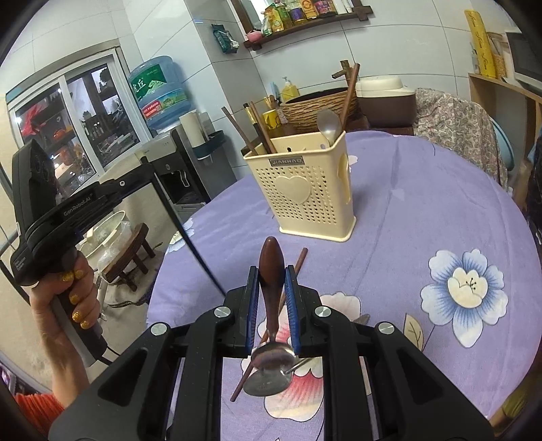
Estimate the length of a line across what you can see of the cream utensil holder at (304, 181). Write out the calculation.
Actual size ≈ 16.6 cm
Edges: (293, 135), (306, 236)
Size in the image = √((306 − 293)² + (236 − 135)²) = 102 px
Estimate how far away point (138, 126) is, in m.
0.969
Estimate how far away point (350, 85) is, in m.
0.219
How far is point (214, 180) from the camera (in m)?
1.069
